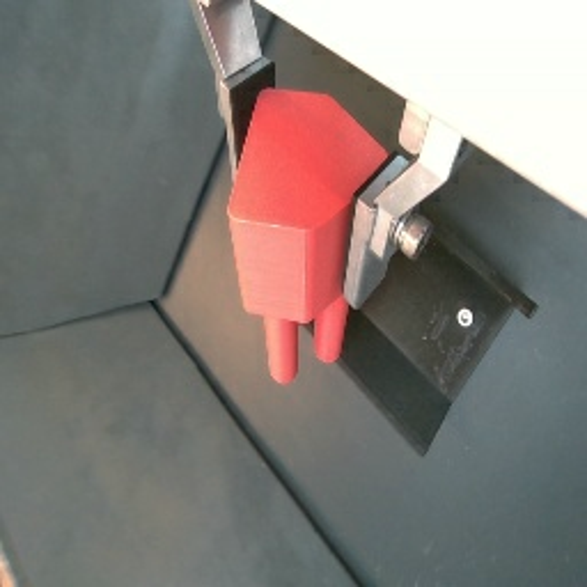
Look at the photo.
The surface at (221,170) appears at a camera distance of 36.3 cm.
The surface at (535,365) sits 24.7 cm from the camera.
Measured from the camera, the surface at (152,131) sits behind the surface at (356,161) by 21.8 cm.
